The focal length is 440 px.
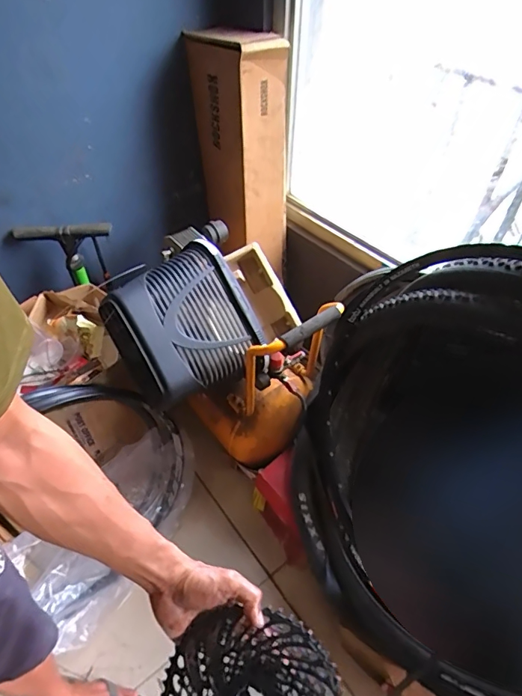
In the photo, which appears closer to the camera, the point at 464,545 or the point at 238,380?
the point at 464,545

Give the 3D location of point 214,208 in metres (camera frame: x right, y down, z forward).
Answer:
(-0.133, -0.398, 1.270)

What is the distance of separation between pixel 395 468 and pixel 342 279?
515 mm

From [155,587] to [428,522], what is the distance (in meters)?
0.700

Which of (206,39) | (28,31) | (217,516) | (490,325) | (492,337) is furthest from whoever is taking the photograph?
(217,516)

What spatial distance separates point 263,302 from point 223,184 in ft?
1.260

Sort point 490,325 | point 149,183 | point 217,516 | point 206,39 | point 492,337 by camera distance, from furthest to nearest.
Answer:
point 217,516 → point 149,183 → point 206,39 → point 492,337 → point 490,325

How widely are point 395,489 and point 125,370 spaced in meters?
0.668

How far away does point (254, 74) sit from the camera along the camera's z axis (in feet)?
3.133

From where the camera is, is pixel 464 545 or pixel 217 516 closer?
pixel 464 545

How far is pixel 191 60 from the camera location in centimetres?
104.3

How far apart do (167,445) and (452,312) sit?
0.772 metres

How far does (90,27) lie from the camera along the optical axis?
36.41 inches

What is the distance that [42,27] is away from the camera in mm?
879

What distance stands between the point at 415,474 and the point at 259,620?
629 mm

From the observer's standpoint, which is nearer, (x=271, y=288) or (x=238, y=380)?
(x=271, y=288)

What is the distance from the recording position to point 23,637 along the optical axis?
0.607 meters

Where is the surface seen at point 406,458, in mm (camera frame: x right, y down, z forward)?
(331, 251, 1014)

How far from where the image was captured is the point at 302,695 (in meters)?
0.470

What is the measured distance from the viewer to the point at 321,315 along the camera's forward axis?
0.877m

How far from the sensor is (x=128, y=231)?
113.8 cm

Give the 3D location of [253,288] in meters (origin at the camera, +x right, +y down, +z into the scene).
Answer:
(-0.016, -0.134, 1.002)

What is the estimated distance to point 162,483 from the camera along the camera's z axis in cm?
115.8
